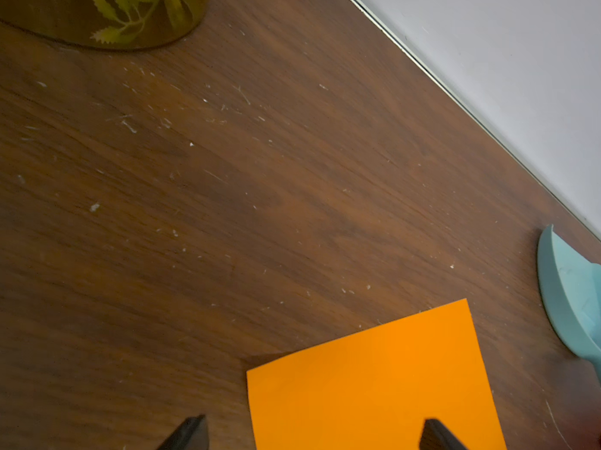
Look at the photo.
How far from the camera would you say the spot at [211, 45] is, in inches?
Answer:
It's 7.6 in away.
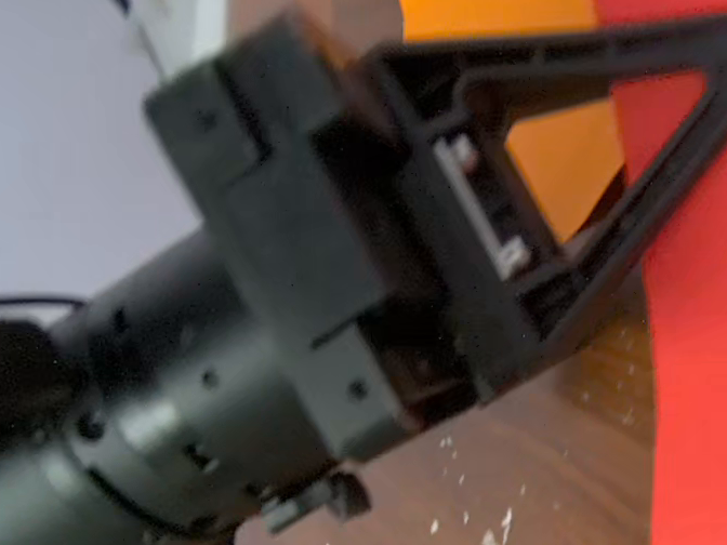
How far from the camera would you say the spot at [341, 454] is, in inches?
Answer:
It's 5.3 in away.
